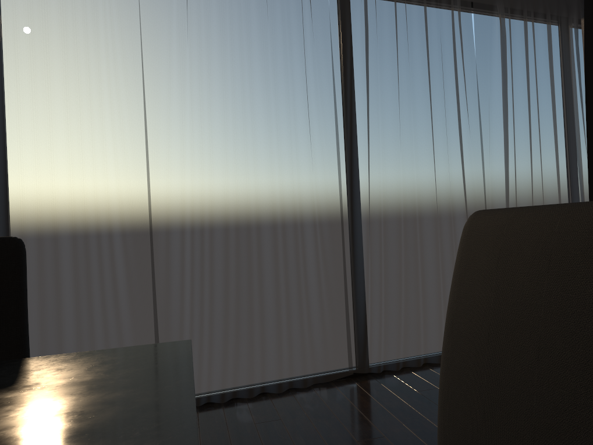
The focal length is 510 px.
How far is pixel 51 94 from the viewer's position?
8.69 feet

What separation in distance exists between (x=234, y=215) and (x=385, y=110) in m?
1.20

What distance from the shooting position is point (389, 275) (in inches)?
128

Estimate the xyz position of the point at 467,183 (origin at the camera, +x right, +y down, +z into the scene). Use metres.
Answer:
(1.19, -0.27, 3.45)

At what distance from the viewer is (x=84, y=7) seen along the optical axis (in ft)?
9.07

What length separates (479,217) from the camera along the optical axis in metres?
0.72

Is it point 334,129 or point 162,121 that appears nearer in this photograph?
point 162,121

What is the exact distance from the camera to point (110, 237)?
271 centimetres

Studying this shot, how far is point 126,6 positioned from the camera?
2793mm

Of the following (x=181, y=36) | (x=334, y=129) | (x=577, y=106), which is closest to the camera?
(x=181, y=36)

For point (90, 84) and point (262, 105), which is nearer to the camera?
point (90, 84)

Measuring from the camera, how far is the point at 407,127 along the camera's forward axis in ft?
10.8

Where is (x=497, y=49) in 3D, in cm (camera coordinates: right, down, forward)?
(143, -124, 352)

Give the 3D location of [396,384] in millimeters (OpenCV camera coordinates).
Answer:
(587, 953, 2974)

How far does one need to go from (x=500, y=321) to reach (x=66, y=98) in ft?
8.75

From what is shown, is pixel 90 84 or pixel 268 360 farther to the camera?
pixel 268 360

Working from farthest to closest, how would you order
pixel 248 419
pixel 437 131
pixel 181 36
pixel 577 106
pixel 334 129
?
pixel 577 106
pixel 437 131
pixel 334 129
pixel 181 36
pixel 248 419

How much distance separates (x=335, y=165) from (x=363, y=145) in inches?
8.5

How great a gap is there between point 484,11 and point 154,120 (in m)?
2.39

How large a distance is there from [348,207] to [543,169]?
1.65 m

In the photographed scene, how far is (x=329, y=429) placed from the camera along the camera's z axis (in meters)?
2.41

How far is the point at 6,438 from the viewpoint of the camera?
1.76 ft

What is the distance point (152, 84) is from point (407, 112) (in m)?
1.56
